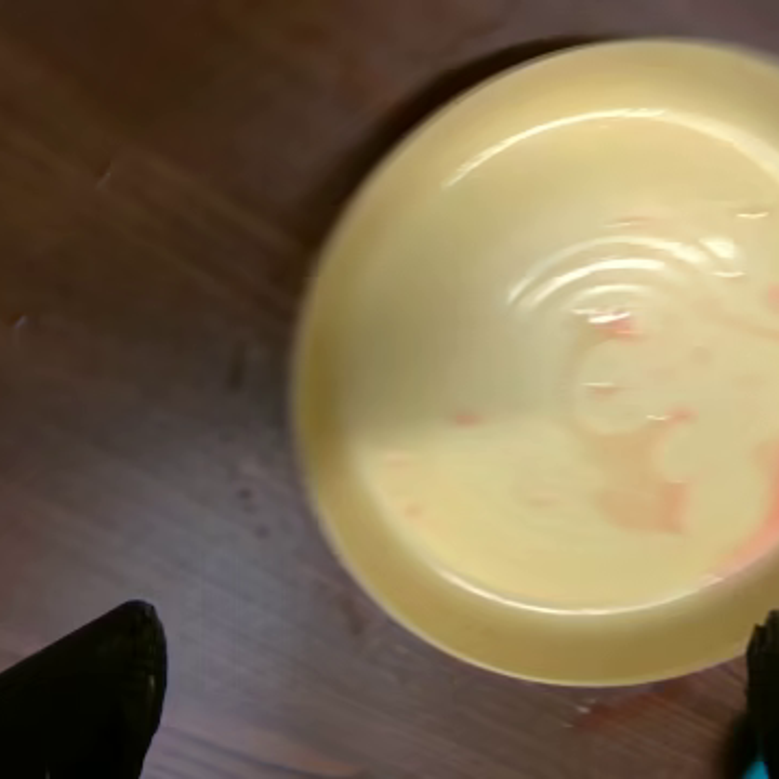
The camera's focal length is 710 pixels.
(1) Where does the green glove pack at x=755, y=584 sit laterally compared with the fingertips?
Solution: not visible
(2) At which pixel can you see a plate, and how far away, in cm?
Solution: x=617, y=355, 19.9 centimetres
